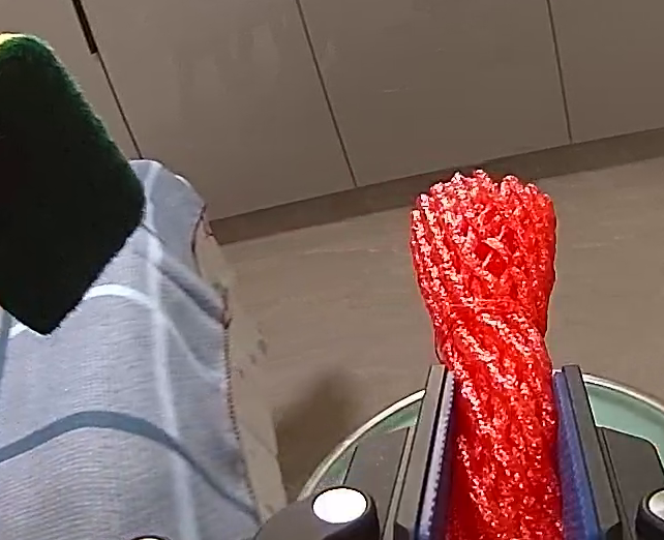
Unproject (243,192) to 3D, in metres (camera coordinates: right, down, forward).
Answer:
(-0.185, -0.154, 1.301)

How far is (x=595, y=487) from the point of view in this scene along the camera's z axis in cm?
7.9

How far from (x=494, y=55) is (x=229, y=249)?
700 millimetres

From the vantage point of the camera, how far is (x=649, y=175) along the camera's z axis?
3.596 ft

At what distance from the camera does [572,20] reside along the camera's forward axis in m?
0.982

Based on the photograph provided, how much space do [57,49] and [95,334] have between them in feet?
3.543

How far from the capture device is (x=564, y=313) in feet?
2.982

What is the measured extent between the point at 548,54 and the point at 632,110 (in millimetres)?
200

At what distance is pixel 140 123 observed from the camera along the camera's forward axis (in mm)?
1240

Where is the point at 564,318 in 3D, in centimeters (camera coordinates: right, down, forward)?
(34.1, 7.4, 90.0)

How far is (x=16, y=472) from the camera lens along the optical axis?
239 millimetres

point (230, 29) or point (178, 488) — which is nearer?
point (178, 488)

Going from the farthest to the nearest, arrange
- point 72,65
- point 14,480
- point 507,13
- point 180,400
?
1. point 72,65
2. point 507,13
3. point 180,400
4. point 14,480

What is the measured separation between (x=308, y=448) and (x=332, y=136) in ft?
1.937

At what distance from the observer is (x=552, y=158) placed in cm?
115.9

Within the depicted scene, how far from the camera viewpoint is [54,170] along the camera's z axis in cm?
14.9

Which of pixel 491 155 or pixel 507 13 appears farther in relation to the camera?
pixel 491 155

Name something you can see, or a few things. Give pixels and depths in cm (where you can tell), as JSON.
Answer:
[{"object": "green trash bin", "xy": [660, 429]}, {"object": "blue checked cloth", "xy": [82, 440], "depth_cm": 24.3}, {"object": "twisted red foam net", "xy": [490, 326]}, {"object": "sponge", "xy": [20, 171], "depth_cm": 14.2}]
